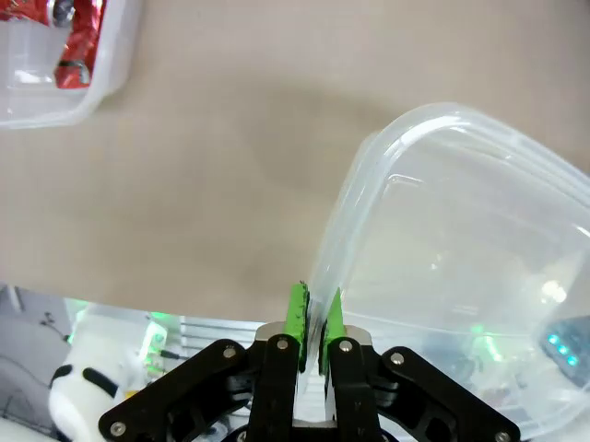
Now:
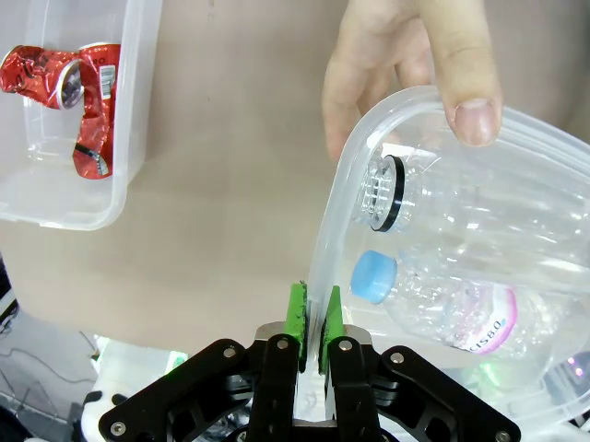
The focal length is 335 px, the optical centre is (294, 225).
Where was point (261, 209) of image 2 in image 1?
[248, 127]
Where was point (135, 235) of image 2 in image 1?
[111, 165]
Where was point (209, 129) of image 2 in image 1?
[196, 43]
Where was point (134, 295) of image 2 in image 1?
[107, 239]
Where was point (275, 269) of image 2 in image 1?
[262, 198]
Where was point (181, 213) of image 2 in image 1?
[161, 135]
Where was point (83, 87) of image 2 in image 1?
[74, 9]
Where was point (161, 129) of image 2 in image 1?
[147, 46]
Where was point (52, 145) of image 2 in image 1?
[33, 74]
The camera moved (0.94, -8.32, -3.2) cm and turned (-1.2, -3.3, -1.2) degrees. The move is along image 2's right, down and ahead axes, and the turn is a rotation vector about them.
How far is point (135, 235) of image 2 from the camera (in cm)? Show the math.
Match in image 1: (111, 165)
Lens distortion: too large to triangulate
Depth ≈ 34.8 cm
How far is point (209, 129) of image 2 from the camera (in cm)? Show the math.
Match in image 1: (196, 43)
Lens distortion: too large to triangulate
Depth ≈ 29.9 cm
